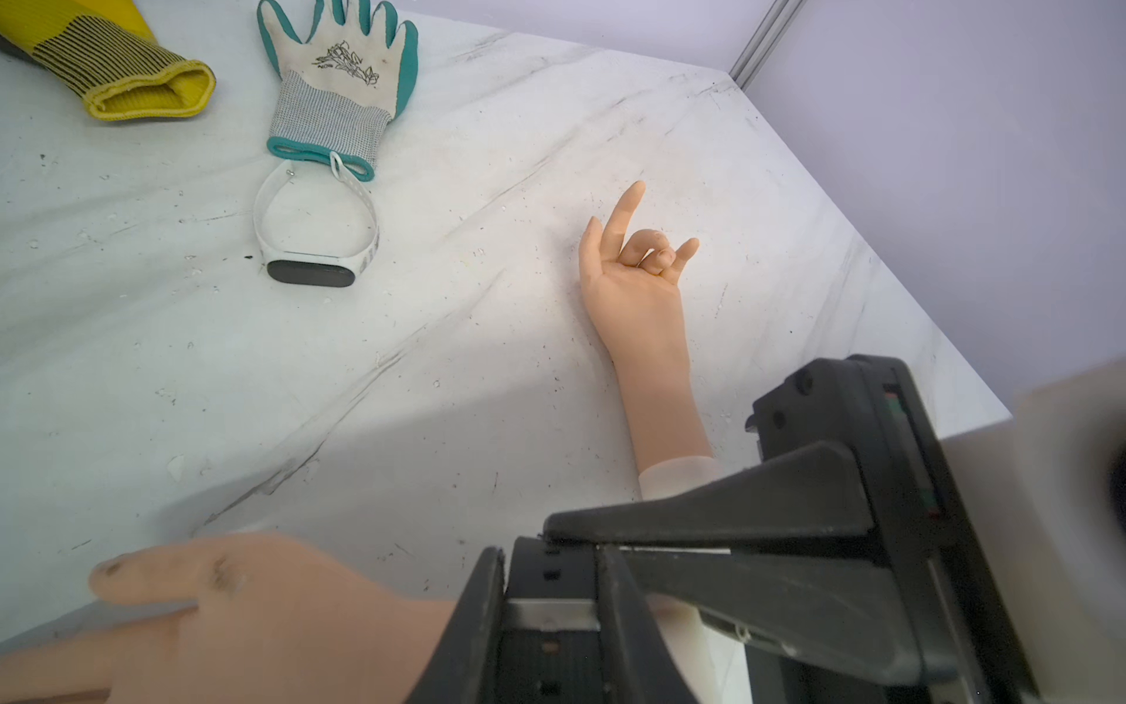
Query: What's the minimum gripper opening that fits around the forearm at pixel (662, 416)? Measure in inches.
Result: about 1.7 in
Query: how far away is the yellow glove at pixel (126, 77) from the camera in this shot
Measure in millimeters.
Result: about 238 mm
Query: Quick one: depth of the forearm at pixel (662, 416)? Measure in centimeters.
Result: about 24.6 cm
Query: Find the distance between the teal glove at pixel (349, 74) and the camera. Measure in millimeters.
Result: about 328 mm
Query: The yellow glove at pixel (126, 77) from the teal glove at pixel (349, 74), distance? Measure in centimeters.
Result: about 13.9 cm
